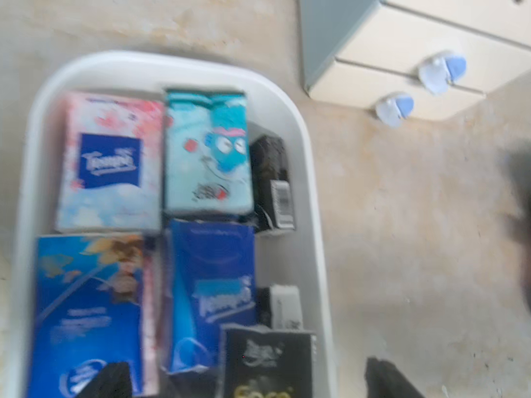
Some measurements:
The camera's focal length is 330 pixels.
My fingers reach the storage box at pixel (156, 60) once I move sixty millimetres to the left, sixty-four millimetres up and one hundred forty-eight millimetres forward.
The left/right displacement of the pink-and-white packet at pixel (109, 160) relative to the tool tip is seventy-nine millimetres to the left.
